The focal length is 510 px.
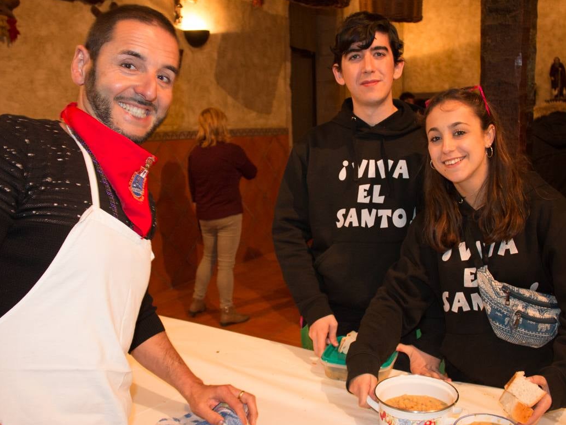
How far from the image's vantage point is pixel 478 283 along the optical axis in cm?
143

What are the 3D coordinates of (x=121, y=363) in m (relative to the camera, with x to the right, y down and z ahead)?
(-0.30, 0.28, 0.96)

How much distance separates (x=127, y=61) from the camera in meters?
1.14

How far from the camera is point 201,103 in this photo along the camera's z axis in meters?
5.23

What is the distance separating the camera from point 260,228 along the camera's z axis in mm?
6221

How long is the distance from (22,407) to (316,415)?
681 millimetres

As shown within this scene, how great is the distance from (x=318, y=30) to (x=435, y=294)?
21.9ft

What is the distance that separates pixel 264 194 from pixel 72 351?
209 inches

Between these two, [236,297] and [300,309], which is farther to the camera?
[236,297]

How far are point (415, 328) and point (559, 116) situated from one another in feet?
12.3

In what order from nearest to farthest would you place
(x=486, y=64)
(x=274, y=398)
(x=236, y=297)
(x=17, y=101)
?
(x=274, y=398)
(x=486, y=64)
(x=17, y=101)
(x=236, y=297)

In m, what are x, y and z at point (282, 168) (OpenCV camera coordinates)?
(0.00, -0.56, 6.51)

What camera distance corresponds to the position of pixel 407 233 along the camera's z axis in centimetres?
163

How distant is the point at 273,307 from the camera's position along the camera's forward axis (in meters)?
4.51

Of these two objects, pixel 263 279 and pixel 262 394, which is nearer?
pixel 262 394

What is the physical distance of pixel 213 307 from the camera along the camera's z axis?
4529 mm

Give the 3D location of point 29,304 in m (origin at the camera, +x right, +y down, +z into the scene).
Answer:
(-0.42, 0.15, 0.87)

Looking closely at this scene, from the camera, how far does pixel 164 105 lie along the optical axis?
1.22 metres

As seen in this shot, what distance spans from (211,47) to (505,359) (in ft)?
15.2

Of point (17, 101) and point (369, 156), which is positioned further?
point (17, 101)

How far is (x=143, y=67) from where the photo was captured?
1.16 meters

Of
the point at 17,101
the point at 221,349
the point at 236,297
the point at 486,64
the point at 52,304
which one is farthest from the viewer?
the point at 236,297

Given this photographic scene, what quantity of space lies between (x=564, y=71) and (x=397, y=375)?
752 cm
